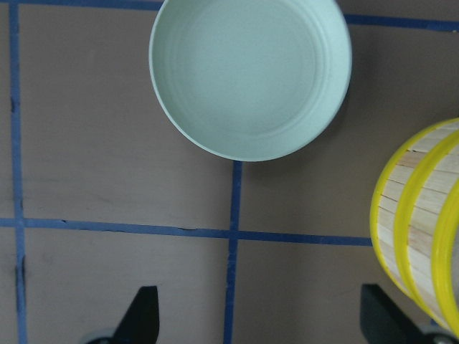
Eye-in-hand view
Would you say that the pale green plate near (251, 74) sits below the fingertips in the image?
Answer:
no
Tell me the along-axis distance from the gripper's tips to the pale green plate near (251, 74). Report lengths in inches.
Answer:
8.0in
